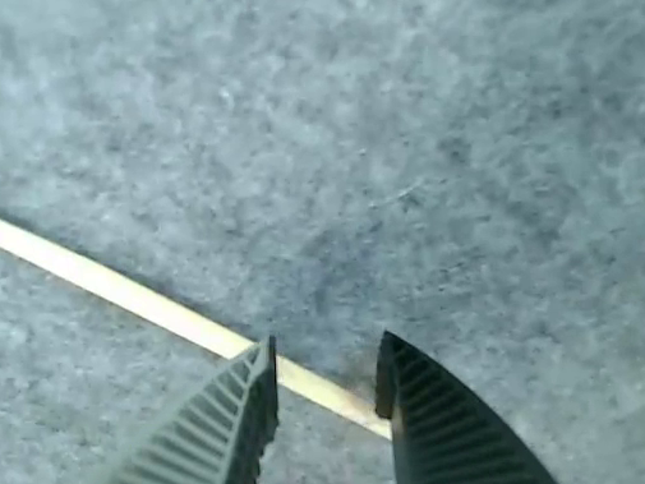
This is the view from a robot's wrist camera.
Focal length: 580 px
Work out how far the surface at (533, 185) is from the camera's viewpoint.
4.5 inches
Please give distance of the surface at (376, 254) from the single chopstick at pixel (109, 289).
2.2 inches
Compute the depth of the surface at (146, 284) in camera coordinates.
4.7 inches
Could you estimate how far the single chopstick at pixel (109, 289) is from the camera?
4.7 inches
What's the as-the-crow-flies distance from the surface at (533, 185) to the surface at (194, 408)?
3.0 inches
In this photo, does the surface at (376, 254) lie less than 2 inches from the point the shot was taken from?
no
